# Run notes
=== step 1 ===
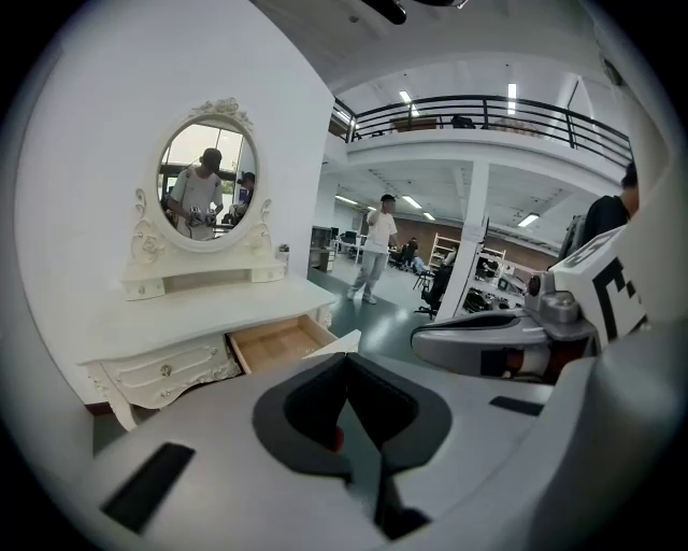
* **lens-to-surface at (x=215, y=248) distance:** 0.6 m.
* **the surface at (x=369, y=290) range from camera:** 2.9 m.
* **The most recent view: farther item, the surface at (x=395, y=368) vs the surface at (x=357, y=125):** The surface at (x=357, y=125).
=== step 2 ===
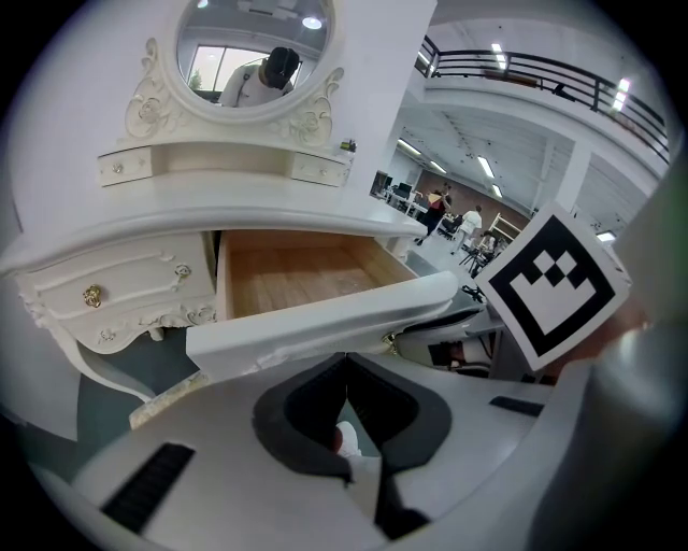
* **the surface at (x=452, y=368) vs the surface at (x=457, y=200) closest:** The surface at (x=452, y=368).
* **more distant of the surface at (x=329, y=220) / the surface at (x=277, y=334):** The surface at (x=329, y=220).
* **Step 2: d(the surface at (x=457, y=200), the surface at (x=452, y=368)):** 6.7 m.
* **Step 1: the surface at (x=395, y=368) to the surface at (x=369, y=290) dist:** 2.9 m.
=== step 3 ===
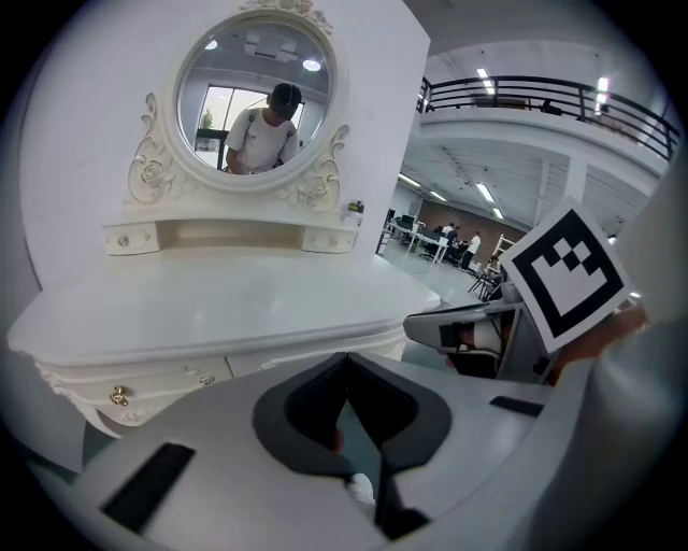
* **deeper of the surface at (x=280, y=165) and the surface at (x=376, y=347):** The surface at (x=280, y=165).
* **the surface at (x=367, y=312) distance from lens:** 0.3 m.
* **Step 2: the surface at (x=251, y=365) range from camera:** 0.1 m.
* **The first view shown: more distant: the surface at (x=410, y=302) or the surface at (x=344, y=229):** The surface at (x=344, y=229).
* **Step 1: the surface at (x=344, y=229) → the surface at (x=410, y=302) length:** 3.5 m.
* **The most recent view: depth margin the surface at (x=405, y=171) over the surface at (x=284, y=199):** 3.8 m.
